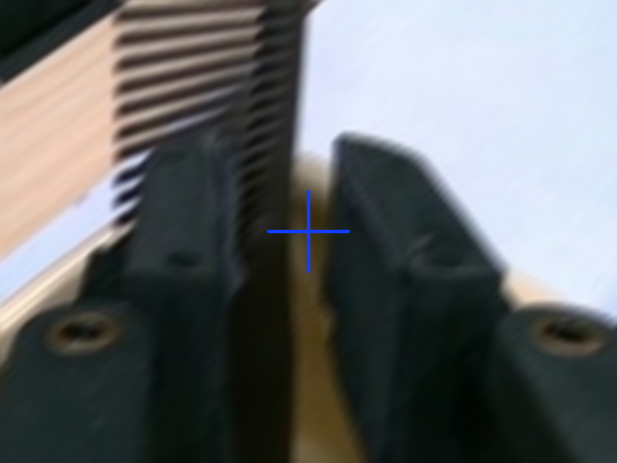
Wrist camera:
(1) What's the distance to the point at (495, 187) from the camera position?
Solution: 284 millimeters
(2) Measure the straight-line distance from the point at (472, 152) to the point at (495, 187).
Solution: 17 millimeters
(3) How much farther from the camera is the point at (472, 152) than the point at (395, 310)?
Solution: 211 millimeters
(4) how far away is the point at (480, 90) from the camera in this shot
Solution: 315 millimeters
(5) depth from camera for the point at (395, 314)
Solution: 84 millimeters
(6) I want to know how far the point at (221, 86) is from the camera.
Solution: 101 millimeters
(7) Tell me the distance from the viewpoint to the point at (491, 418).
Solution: 82 millimeters
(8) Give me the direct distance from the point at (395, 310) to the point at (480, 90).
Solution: 245 millimeters
